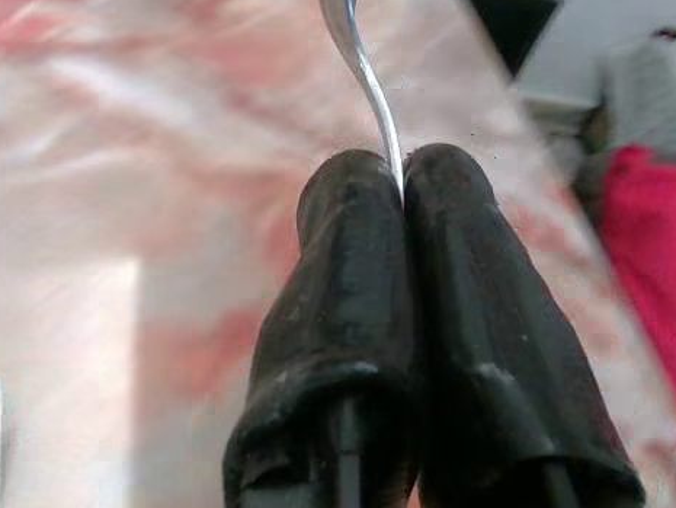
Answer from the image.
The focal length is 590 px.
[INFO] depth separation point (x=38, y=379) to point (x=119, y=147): 0.062 metres
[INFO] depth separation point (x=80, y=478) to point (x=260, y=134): 0.102 metres
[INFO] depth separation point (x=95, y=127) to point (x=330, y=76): 0.066 metres
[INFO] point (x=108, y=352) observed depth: 0.183 metres
